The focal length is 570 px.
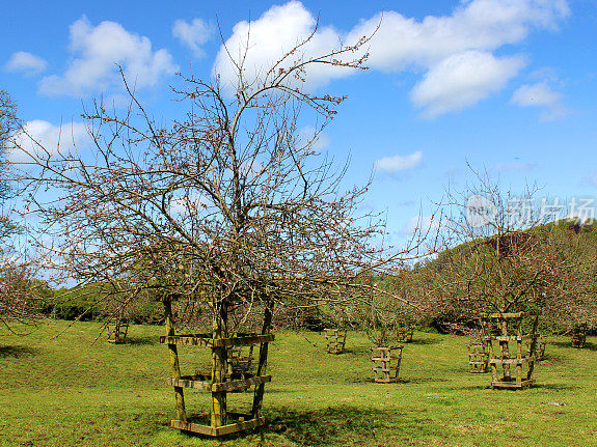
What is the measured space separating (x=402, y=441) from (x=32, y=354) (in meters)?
19.7

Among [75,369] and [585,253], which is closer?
[75,369]

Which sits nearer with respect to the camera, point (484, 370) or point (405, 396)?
point (405, 396)

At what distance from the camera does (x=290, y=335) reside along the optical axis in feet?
120

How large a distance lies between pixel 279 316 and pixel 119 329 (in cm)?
2123

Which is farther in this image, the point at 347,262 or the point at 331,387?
the point at 331,387

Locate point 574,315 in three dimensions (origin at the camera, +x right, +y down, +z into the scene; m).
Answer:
(10.58, 3.54, 22.24)

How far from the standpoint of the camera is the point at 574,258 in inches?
863

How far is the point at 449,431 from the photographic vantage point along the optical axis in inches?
392

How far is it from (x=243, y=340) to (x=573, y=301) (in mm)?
15651

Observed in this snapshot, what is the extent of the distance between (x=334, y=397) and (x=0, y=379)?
38.7 ft

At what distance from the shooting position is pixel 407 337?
121 feet

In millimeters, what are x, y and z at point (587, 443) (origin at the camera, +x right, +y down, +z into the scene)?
(4638, 3540, 9382)

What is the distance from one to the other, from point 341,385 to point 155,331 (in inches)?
695

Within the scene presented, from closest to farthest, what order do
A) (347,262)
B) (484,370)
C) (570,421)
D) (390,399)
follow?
(347,262), (570,421), (390,399), (484,370)

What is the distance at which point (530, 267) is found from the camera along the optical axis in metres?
15.6

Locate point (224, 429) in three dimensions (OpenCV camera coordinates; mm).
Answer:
(-1153, 3220, 8909)

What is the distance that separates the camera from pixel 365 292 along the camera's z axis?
887cm

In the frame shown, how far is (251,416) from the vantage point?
33.1 feet

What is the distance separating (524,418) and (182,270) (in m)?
7.18

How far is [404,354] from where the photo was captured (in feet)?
101

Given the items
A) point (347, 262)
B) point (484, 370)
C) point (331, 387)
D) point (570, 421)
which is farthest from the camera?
point (484, 370)

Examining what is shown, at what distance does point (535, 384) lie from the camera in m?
17.6
